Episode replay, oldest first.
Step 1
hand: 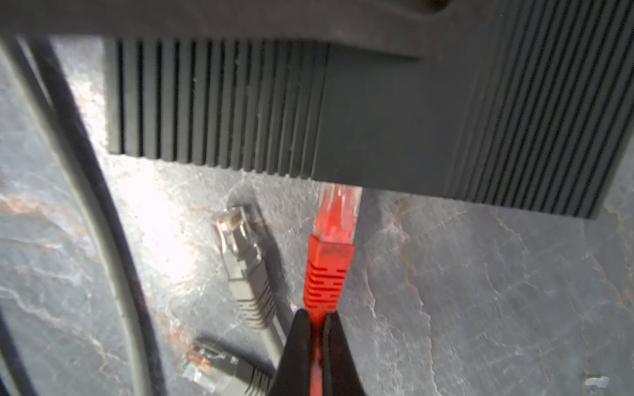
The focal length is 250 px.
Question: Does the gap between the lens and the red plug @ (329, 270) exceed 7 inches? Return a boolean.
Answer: False

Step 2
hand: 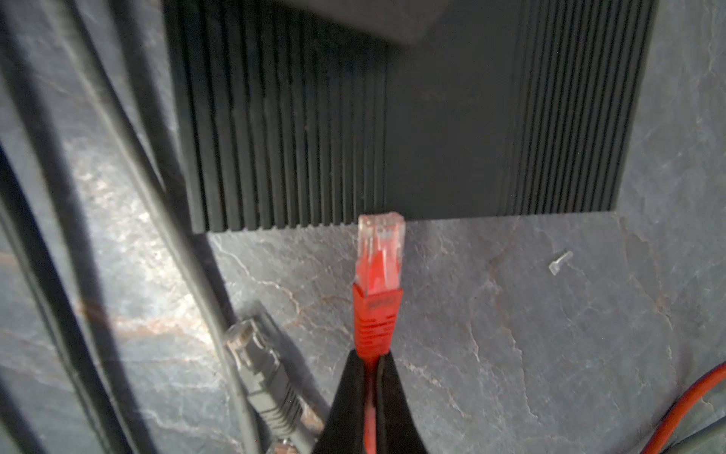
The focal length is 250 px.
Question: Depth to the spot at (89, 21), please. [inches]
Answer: Around 2.8 inches.

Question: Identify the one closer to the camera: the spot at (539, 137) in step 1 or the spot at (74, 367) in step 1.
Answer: The spot at (539, 137) in step 1.

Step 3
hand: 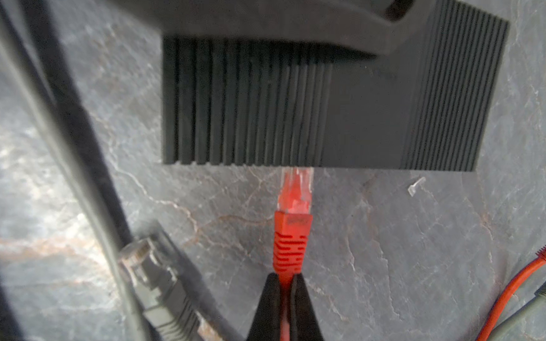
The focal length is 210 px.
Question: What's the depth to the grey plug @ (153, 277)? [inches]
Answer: Around 3.3 inches.

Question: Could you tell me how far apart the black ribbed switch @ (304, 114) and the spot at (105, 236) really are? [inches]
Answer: Around 3.3 inches.

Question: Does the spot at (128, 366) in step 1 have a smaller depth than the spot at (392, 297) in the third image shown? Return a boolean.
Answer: True

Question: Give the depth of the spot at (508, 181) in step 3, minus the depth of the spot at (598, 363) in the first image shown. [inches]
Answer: 0.9 inches.

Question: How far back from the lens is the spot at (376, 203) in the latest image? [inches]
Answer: Around 4.8 inches.

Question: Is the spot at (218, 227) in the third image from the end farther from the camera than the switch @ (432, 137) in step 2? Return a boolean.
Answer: True

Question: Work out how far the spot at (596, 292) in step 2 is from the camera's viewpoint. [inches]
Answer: Around 5.5 inches.

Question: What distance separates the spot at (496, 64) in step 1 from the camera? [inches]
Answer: Around 2.5 inches.

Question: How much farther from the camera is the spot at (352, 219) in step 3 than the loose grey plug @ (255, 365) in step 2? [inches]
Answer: 1.1 inches.

